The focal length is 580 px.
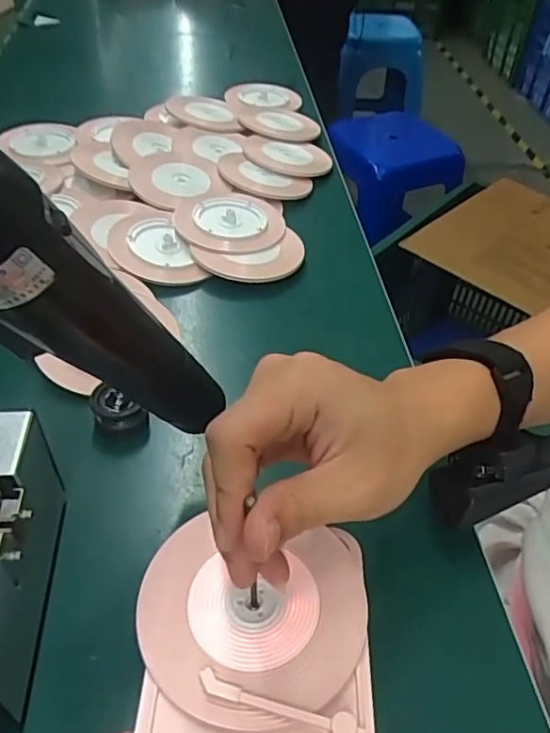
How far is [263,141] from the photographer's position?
0.654 m

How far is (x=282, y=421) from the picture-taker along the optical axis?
0.731 feet

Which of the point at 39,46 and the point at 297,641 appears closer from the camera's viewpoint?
the point at 297,641

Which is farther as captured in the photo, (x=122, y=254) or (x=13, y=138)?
(x=13, y=138)

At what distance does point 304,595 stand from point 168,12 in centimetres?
114.7

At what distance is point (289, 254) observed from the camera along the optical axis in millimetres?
520

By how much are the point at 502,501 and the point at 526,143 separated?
2.178 m

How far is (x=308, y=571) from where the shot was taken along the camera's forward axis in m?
0.273

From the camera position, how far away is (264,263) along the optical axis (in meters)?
0.509

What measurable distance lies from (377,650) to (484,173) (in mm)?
2043

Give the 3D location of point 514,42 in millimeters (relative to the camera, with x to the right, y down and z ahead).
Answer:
(1012, -1365, 2447)

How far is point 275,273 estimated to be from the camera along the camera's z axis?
0.501 meters

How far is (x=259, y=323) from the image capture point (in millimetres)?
477

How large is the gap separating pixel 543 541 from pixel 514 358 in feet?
0.525

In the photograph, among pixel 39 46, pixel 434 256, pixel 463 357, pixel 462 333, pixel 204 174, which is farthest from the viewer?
pixel 462 333

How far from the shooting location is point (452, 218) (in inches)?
45.81

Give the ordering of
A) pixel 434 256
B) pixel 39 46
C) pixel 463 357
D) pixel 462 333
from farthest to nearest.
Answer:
1. pixel 462 333
2. pixel 434 256
3. pixel 39 46
4. pixel 463 357

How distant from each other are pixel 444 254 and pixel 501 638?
88.3cm

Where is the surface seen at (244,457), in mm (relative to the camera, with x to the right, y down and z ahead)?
(-11, 34, 217)

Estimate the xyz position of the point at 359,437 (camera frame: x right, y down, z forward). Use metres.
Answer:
(0.035, 0.029, 0.237)

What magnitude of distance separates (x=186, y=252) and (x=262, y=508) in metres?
0.343

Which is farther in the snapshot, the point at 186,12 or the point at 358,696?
the point at 186,12

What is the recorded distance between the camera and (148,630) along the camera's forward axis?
0.253m
